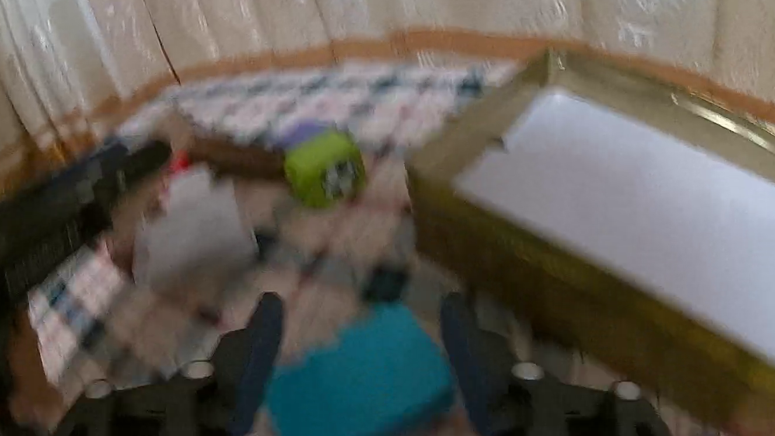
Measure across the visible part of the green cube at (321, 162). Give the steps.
True span ≈ 4.4 cm
Edges: (310, 138), (339, 199)
Apparent span = √((339 − 310)² + (199 − 138)²) = 68 px
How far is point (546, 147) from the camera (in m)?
0.216
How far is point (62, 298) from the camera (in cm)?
21.2
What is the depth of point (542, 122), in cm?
23.4
